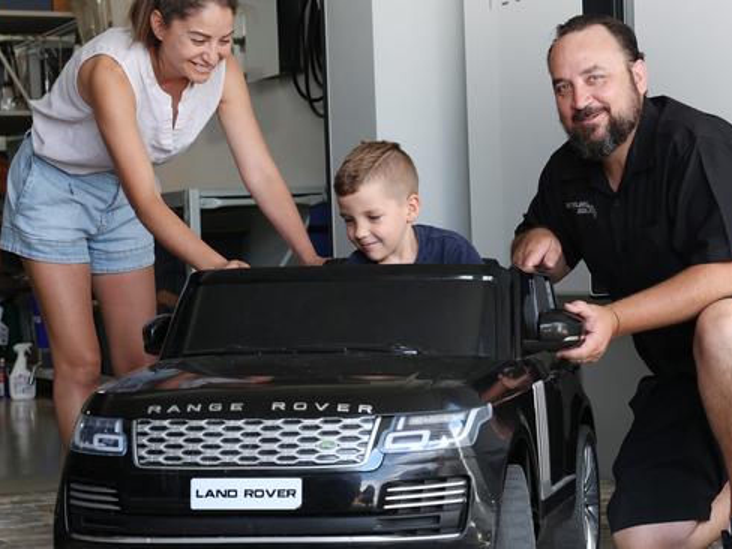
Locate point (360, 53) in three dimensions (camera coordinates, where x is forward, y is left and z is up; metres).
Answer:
(6.31, 0.02, 0.87)

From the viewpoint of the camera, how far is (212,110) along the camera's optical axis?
4234 millimetres

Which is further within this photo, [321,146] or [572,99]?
[321,146]

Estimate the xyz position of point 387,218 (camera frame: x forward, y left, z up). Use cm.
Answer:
(381, -5, 13)

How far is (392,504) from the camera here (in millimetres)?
2842

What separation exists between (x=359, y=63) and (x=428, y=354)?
10.2 ft

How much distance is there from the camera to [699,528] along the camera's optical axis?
3.88 m

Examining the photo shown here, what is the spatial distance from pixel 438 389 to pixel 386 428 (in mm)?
153

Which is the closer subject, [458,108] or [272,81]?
[458,108]

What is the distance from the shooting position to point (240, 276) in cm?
366

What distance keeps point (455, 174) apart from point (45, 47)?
516 centimetres

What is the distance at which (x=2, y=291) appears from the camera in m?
10.6

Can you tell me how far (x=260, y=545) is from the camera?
2847 mm

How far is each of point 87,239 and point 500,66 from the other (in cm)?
211

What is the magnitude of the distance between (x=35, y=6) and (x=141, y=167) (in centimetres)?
730

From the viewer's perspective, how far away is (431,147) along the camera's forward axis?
6.28m

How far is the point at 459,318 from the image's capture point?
3.46 metres

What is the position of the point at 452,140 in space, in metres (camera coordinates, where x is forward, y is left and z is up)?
(6.30, -0.34, 0.53)

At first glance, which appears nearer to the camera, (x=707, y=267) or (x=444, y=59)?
(x=707, y=267)

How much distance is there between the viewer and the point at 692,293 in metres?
3.63

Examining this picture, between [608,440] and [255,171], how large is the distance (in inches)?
77.2

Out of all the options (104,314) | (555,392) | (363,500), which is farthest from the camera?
(104,314)

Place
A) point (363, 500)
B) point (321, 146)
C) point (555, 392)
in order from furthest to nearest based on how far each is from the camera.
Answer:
1. point (321, 146)
2. point (555, 392)
3. point (363, 500)
